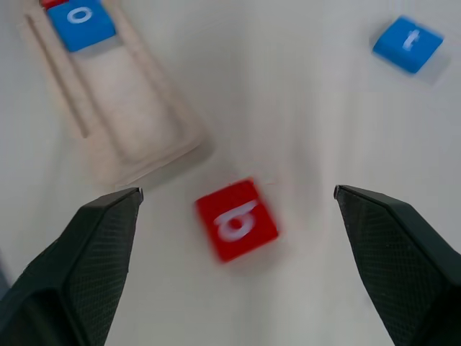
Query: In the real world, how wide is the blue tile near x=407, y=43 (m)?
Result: 0.033 meters.
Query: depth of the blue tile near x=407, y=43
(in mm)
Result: 187 millimeters.
